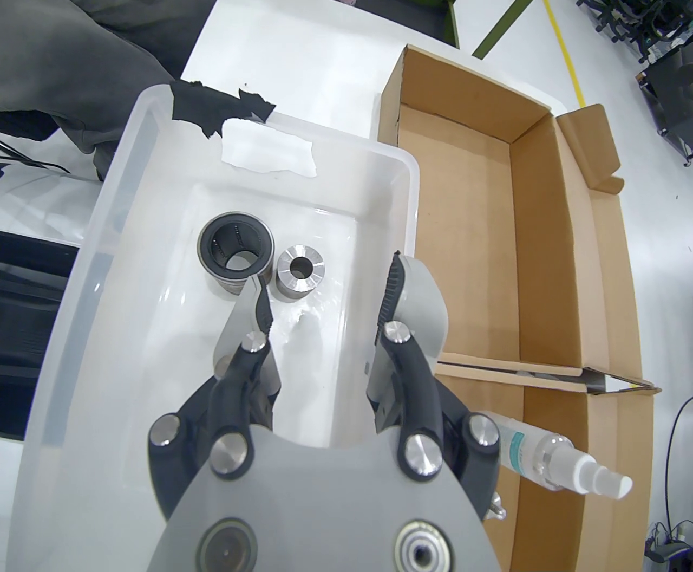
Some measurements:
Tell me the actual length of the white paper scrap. ~72 mm
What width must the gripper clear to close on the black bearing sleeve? ~54 mm
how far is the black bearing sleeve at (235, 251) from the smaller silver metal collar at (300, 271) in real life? ~63 mm
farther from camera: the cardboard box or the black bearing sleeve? the cardboard box
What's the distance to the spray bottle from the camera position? ~172 mm
